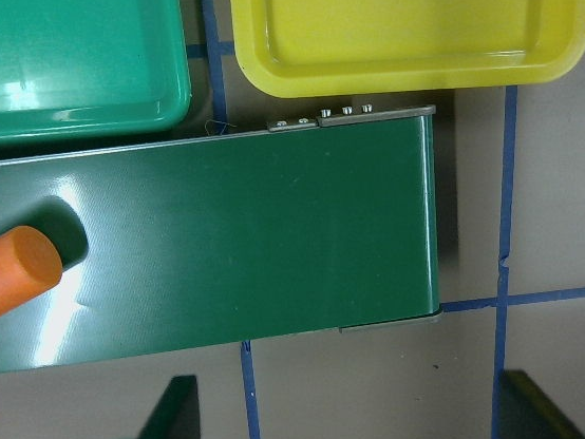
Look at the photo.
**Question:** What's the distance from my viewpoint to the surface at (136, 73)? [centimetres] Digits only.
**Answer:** 37.3

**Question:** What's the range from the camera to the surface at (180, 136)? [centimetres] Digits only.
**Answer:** 39.0

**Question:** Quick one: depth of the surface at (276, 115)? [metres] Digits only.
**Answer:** 0.389

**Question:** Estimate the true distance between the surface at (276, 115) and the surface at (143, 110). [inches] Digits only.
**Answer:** 4.0

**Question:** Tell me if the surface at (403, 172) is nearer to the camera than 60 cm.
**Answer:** Yes.

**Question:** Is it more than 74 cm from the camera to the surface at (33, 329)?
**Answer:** No.

